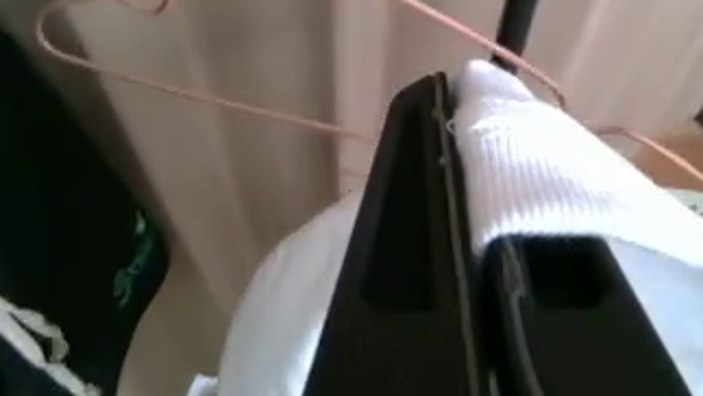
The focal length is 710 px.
distance camera to point (627, 85):
1.214 m
point (53, 312) depth value:
0.504 m
point (314, 172) range from camera:
0.891 m
